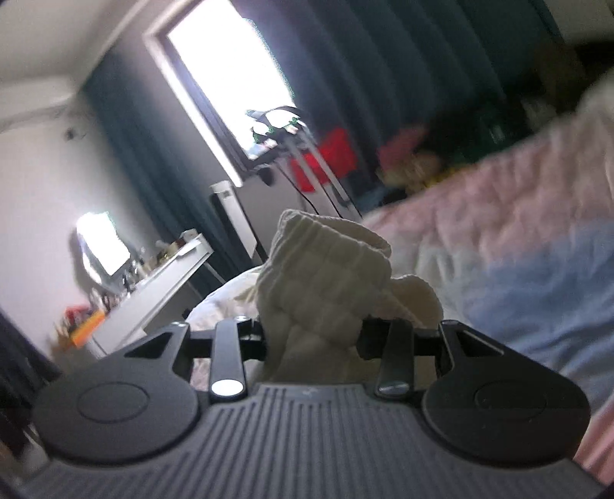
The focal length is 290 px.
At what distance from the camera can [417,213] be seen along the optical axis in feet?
1.66

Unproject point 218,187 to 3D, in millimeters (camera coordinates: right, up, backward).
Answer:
(-415, 237, -1203)

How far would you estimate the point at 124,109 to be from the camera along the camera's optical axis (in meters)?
1.88

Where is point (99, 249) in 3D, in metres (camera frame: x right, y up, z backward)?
(-1.553, -0.064, -1.658)

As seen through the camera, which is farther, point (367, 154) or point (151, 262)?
point (151, 262)

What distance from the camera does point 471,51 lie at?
1137mm

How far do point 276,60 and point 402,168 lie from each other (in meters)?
1.01

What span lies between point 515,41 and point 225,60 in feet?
6.32

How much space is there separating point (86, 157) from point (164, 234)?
1.02 m

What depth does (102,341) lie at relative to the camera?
3.318 ft

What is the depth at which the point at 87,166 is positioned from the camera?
5.795 feet

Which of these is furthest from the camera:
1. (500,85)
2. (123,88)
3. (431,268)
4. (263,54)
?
(123,88)

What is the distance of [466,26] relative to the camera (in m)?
1.08

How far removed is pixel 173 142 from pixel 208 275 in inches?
43.13

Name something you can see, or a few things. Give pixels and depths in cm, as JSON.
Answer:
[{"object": "bed", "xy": [499, 230], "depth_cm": 34.3}]

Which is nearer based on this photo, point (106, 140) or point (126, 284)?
point (126, 284)

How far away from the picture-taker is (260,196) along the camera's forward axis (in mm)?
1999

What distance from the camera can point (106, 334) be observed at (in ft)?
3.43
